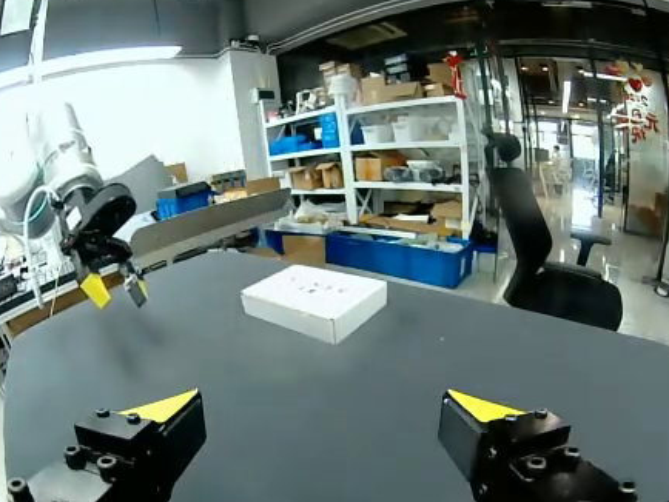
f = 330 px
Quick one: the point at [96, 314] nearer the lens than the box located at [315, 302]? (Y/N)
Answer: N
